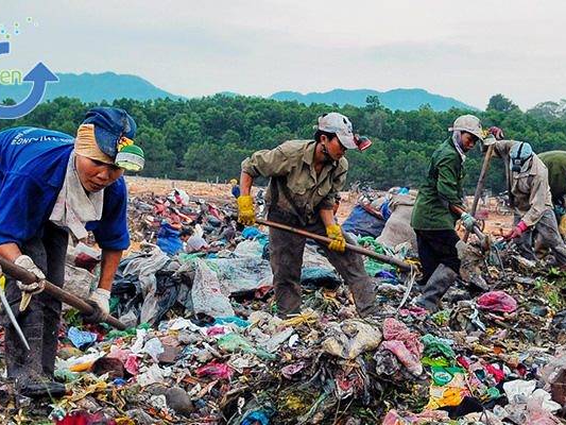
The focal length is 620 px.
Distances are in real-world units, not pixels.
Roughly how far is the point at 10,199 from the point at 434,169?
3529 millimetres

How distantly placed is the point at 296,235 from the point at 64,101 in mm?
33834

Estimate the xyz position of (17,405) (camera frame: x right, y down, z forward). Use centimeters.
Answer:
(-115, 83, 266)

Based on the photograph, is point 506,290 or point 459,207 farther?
point 506,290

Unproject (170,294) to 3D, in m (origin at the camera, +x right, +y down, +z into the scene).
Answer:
(-0.94, 0.69, 5.15)

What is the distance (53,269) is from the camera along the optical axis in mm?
2944

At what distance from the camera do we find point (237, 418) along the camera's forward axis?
3039mm

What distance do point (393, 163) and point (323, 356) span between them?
23744mm

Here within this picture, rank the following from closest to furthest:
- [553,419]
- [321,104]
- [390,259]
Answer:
[553,419], [390,259], [321,104]

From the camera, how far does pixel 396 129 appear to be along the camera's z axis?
3189 cm

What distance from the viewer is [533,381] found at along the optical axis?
332 centimetres

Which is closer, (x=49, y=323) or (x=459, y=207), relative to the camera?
(x=49, y=323)

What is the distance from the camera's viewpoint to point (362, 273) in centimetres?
453

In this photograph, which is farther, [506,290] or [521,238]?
[521,238]

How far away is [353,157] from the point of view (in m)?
26.3

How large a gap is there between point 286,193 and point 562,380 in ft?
7.16

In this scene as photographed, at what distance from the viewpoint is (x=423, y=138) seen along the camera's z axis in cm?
3185

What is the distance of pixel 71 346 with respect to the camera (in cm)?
440

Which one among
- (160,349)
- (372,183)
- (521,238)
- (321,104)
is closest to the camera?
(160,349)

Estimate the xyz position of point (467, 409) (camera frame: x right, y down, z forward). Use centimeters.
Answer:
(90, 95, 302)

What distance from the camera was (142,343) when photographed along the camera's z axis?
4.07 metres

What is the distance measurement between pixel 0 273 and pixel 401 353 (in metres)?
1.93

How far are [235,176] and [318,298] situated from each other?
77.0 ft
